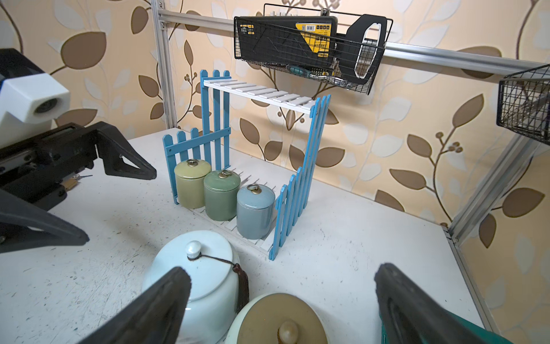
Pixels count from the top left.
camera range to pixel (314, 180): 693 mm
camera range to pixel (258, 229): 409 mm
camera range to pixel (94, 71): 653 mm
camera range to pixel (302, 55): 443 mm
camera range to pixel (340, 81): 436 mm
